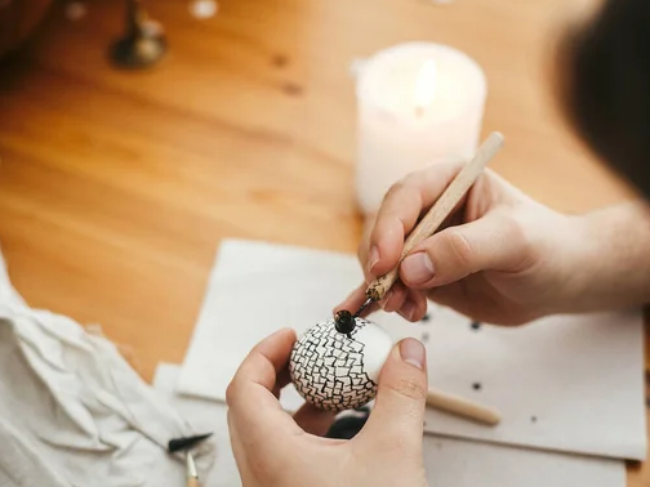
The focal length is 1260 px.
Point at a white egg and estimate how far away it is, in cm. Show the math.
Pixel: (339, 365)
Edges: (294, 385), (391, 339)
Size in pixels = √((391 - 294)² + (385 - 339)²) = 107 px
Real size ≈ 4.9 cm
Depth = focal length · real size / size in pixels = 1260 · 4.9 / 107 = 57.7 cm
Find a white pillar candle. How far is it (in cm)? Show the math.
Pixel: (414, 114)
Edges: (357, 201), (458, 50)
Size in pixels = √((458 - 357)² + (201 - 50)²) = 182 px
Real size ≈ 10.3 cm
Depth = focal length · real size / size in pixels = 1260 · 10.3 / 182 = 71.3 cm
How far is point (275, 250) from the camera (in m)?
0.729
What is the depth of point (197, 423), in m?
0.655
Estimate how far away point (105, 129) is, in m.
0.794
